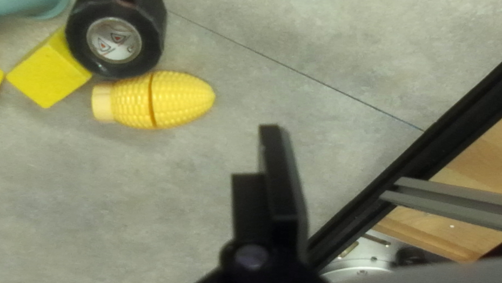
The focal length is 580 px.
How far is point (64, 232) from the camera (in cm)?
51.0
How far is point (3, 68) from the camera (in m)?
0.385
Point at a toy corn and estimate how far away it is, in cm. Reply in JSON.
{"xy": [155, 100], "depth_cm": 36.2}
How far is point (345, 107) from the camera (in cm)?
40.4
